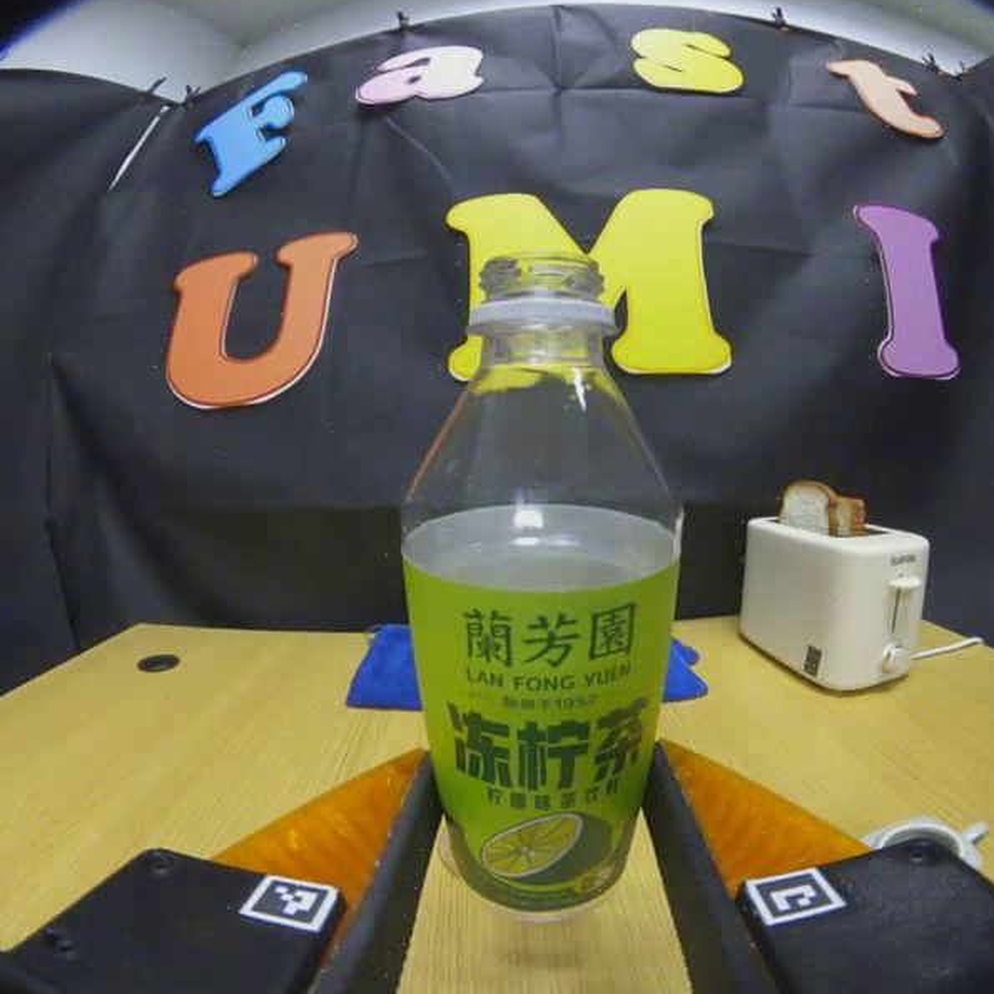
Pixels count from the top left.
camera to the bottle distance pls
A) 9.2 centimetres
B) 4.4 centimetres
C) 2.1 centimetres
A) 9.2 centimetres
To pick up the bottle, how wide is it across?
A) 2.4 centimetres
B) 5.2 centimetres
B) 5.2 centimetres
